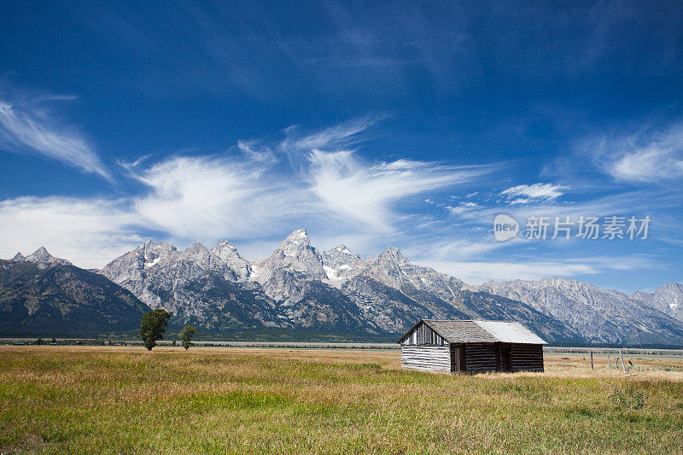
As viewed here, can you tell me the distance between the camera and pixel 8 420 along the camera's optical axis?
11.1 meters

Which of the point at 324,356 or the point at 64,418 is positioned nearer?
the point at 64,418

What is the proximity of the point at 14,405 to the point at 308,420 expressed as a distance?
9.87 metres

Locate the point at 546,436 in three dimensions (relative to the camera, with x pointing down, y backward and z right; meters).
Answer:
(6.41, -11.50, 6.29)

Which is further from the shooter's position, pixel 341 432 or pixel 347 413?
pixel 347 413

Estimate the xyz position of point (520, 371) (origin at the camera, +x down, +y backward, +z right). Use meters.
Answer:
(15.96, -41.53, 19.78)

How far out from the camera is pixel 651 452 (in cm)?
999

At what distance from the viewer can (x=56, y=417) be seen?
11750 millimetres

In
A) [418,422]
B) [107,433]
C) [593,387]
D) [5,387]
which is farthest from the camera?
[593,387]

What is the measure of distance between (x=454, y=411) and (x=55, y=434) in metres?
13.1

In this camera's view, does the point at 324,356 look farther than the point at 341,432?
Yes

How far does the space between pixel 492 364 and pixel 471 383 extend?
17181mm

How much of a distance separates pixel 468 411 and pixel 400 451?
6425 millimetres

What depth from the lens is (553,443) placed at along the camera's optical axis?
1082 centimetres

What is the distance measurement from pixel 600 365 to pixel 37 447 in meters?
69.9

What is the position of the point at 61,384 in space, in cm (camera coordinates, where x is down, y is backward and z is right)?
(710, -1697, -1267)

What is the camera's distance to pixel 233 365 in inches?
1325

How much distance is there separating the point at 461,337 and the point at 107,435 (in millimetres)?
35552

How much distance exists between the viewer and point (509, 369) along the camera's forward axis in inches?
1623

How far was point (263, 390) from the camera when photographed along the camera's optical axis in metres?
18.3

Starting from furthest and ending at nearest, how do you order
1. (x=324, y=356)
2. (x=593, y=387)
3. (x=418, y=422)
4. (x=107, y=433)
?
(x=324, y=356)
(x=593, y=387)
(x=418, y=422)
(x=107, y=433)

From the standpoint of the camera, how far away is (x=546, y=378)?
3069cm

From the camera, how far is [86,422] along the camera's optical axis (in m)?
11.4
